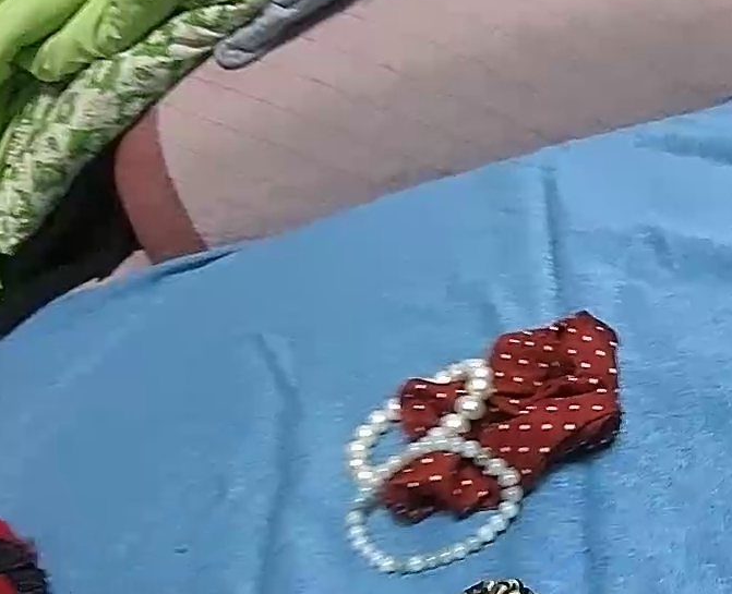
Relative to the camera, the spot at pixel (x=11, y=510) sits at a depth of 406 mm.
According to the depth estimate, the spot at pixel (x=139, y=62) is 611 mm from the camera.
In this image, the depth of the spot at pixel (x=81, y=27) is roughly 624 mm.
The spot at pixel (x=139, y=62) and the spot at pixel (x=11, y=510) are 421 mm apart.
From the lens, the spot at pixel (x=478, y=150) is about 561 mm away.
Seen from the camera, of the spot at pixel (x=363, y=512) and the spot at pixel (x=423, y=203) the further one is the spot at pixel (x=423, y=203).
